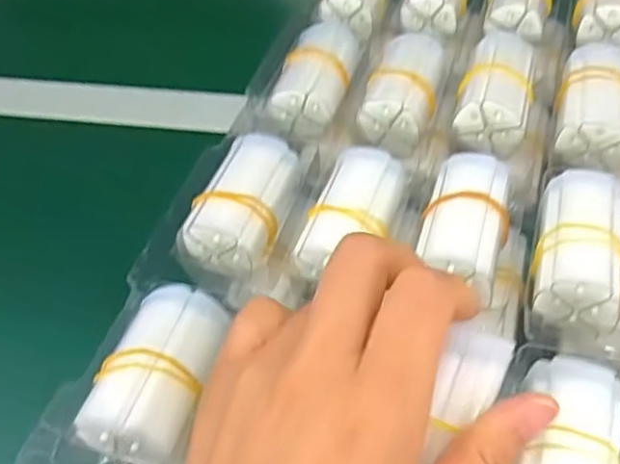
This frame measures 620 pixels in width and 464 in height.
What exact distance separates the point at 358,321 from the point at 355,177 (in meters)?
0.129

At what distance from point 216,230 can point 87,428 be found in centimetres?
9.6

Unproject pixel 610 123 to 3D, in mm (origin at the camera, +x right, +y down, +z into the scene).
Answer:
(145, -52, 291)

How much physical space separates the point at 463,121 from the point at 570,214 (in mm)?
82

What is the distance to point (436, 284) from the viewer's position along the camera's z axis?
6.76 inches

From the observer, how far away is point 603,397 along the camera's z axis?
0.202 m

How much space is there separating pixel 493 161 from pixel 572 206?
0.142 ft

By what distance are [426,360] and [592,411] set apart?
3.09 inches

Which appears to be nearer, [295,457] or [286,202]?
[295,457]

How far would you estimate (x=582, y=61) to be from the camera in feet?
1.058

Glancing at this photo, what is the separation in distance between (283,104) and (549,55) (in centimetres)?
16.4

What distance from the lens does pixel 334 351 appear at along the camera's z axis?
0.546ft

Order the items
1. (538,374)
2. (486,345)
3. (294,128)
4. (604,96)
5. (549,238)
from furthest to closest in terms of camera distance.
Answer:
(294,128)
(604,96)
(549,238)
(538,374)
(486,345)

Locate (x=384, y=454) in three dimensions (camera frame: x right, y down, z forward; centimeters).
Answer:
(1.8, 5.5, 14.9)

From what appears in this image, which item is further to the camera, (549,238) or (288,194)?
(288,194)

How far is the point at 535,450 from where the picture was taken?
19.3 centimetres

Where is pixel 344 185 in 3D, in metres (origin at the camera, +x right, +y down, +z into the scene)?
(0.017, -0.021, 0.290)

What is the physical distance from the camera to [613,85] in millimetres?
306

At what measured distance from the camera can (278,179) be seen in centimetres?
30.8

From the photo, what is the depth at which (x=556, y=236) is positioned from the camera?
0.817 feet

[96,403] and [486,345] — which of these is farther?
[96,403]

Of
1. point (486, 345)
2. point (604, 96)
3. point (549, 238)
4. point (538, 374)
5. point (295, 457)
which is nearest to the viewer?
point (295, 457)

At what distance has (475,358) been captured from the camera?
0.191 metres
